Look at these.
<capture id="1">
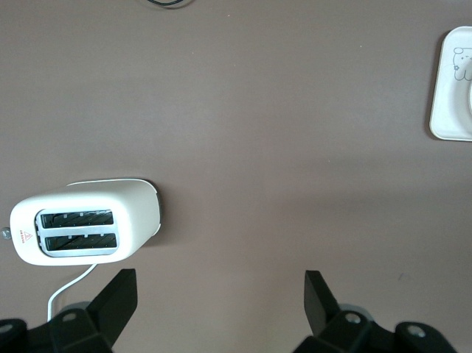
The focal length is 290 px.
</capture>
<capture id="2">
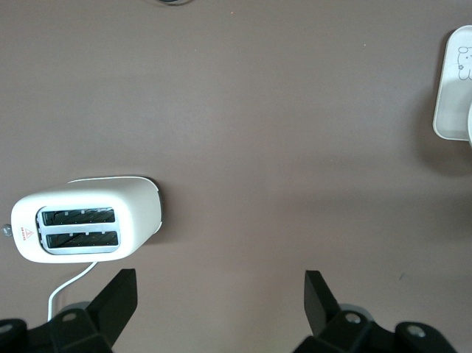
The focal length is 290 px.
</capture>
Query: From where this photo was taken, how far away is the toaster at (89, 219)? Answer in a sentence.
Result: In this image, the depth of the toaster at (89, 219) is roughly 0.528 m.
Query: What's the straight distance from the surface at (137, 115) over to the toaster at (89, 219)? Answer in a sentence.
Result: The surface at (137, 115) and the toaster at (89, 219) sit about 0.239 m from each other.
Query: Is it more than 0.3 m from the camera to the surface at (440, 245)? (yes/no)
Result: Yes
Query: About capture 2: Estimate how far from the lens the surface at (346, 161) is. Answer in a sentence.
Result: The camera is separated from the surface at (346, 161) by 0.610 m.
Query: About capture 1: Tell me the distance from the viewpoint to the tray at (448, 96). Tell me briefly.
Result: The tray at (448, 96) is at a depth of 0.582 m.
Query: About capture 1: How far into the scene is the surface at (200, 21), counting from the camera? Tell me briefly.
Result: The surface at (200, 21) sits 0.584 m from the camera.
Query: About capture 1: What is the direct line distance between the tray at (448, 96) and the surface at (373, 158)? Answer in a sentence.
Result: The actual distance between the tray at (448, 96) and the surface at (373, 158) is close to 0.190 m.
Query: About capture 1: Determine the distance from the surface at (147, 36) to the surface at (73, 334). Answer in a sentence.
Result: The surface at (73, 334) lies at a distance from the surface at (147, 36) of about 0.624 m.
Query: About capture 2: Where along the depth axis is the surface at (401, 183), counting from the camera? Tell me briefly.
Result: The depth of the surface at (401, 183) is 0.613 m.
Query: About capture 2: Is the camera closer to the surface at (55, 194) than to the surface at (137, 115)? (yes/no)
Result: Yes
